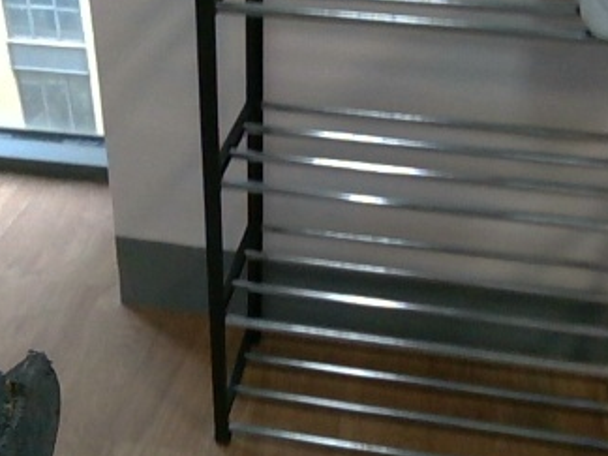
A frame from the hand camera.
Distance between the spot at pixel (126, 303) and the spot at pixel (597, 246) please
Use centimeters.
60.4 centimetres
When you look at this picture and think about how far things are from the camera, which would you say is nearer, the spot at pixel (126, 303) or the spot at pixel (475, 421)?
the spot at pixel (475, 421)
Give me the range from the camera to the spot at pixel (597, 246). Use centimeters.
82.0 centimetres
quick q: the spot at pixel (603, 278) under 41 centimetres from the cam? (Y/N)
N
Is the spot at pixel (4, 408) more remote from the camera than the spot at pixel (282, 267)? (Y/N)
N
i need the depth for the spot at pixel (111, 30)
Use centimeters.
79.3 centimetres
